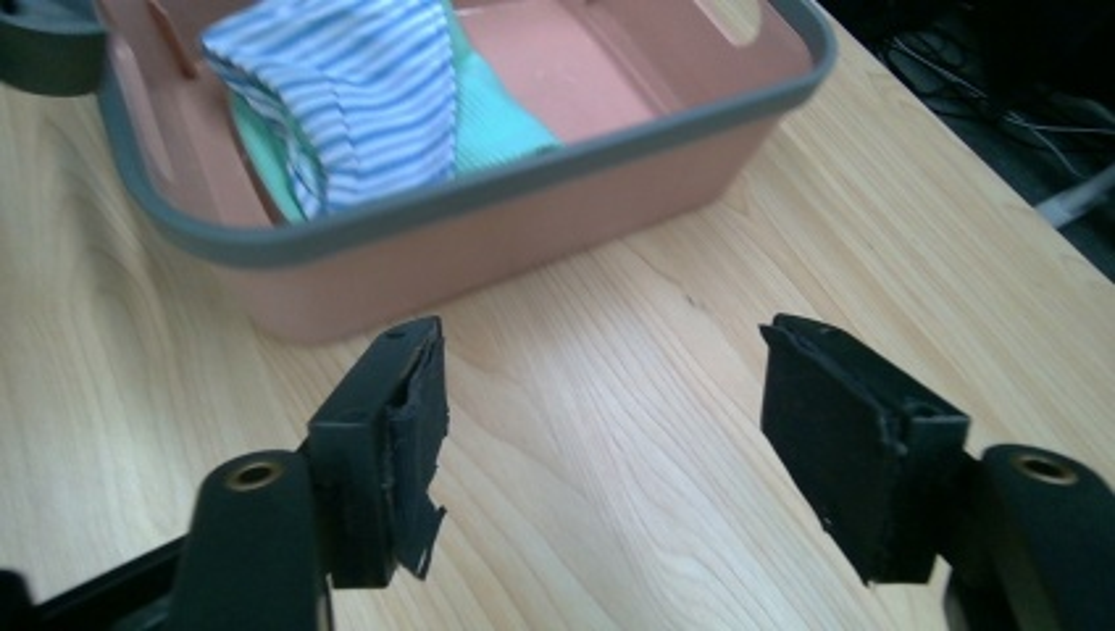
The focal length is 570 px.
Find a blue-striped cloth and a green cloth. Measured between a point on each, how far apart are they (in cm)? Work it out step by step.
Blue-striped cloth: pixel (337, 64), depth ≈ 25.8 cm
Green cloth: pixel (500, 135), depth ≈ 25.1 cm
Gap in the image plane ≈ 8.2 cm
Depth gap = 25.8 - 25.1 = 0.7 cm
Total distance = sqrt(gap in the image plane^2 + depth gap^2) = sqrt(8.2^2 + 0.7^2) = 8.2 cm
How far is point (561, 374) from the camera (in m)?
0.246
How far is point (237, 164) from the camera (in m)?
0.262
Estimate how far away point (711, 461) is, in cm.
23.9
